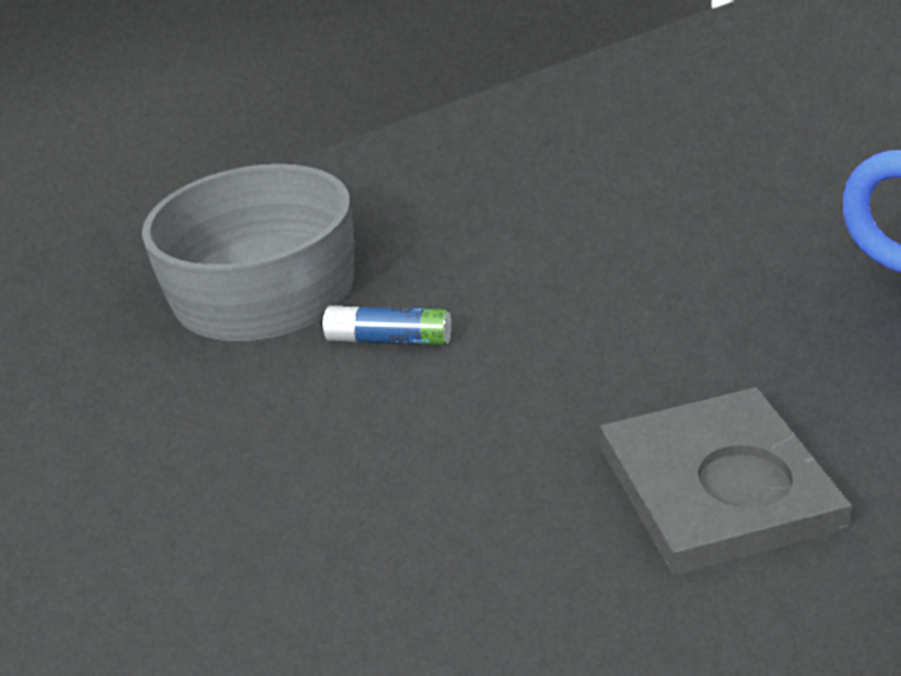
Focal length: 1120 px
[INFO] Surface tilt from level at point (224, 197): 86 deg
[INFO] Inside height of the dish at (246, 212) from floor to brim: 3 cm
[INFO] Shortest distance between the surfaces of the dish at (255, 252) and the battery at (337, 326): 1 cm
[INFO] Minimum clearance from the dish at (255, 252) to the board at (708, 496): 14 cm
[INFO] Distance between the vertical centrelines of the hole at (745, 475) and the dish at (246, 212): 24 cm
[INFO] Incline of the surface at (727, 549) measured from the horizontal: 90 deg
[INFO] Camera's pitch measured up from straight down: 54 deg
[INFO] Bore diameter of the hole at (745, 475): 3 cm
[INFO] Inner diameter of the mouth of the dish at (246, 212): 8 cm
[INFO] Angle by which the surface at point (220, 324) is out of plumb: 8 deg
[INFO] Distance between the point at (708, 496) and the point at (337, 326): 17 cm
